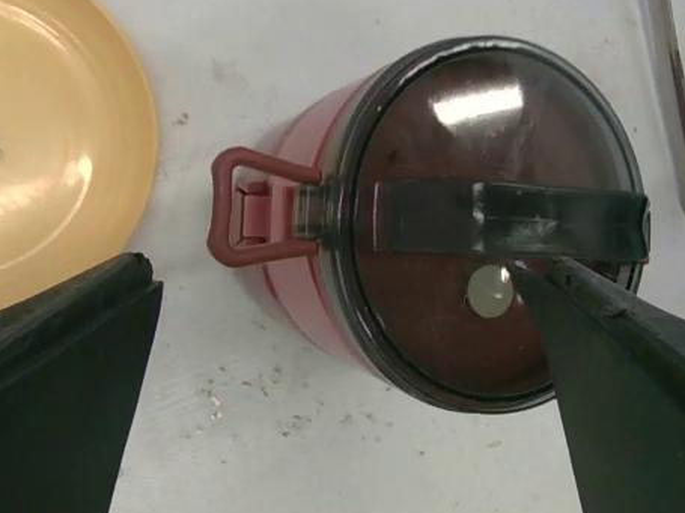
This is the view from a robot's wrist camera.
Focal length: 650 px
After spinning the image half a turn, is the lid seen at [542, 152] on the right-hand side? no
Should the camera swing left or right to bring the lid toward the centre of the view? right
